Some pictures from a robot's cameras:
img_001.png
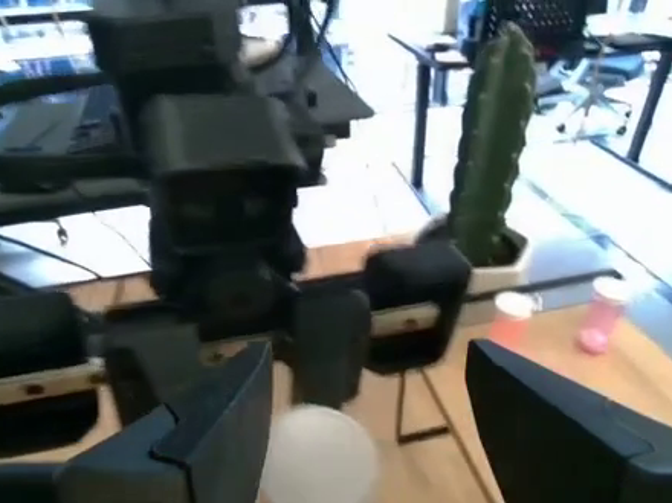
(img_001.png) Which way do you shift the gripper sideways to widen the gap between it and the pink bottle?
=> Left
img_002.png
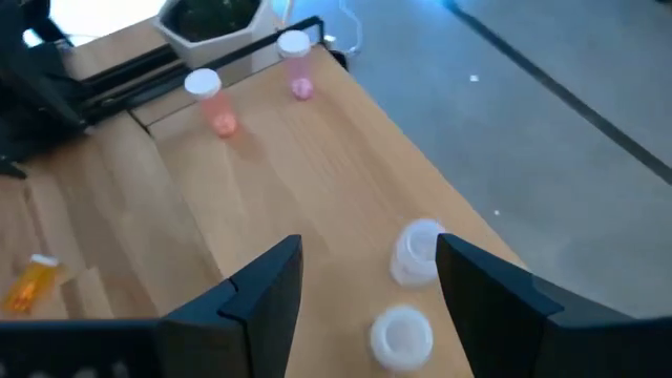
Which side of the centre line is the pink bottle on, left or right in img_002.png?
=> Left
